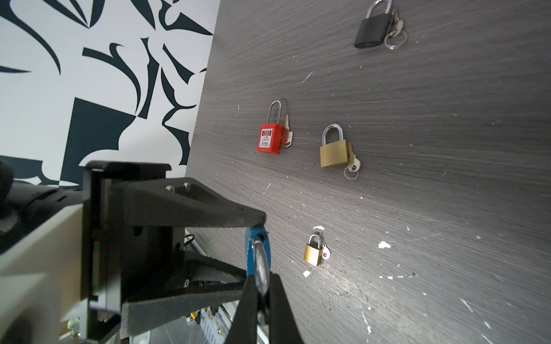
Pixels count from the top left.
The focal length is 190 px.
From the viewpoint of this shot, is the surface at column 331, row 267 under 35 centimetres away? yes
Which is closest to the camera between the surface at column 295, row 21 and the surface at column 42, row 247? the surface at column 42, row 247
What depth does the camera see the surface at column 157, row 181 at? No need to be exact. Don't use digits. thirteen centimetres
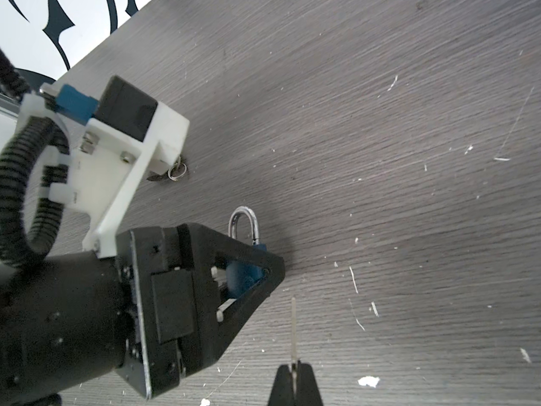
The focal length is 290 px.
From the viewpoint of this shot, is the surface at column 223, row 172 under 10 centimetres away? no
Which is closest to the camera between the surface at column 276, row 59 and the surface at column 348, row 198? the surface at column 348, row 198
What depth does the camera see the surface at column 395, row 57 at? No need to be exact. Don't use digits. twenty-one centimetres
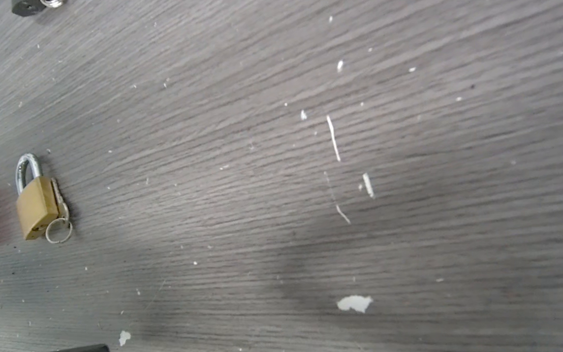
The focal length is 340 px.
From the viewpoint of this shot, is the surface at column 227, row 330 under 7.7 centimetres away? no
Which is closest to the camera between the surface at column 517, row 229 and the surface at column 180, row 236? the surface at column 517, row 229
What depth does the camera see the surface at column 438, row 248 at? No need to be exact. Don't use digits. eleven centimetres
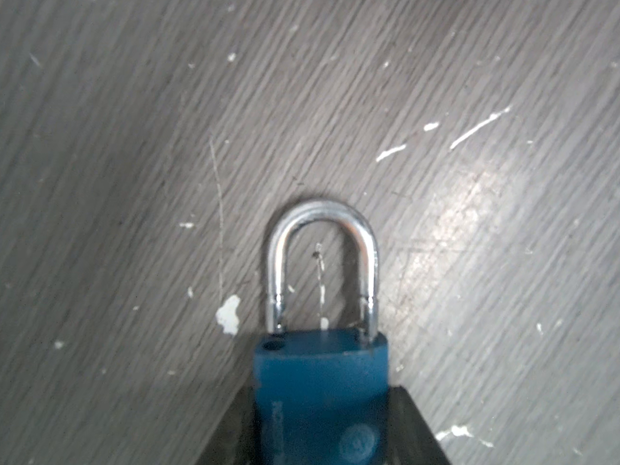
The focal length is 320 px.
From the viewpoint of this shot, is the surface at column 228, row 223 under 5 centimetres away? no
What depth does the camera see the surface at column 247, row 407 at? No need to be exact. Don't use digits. nine centimetres
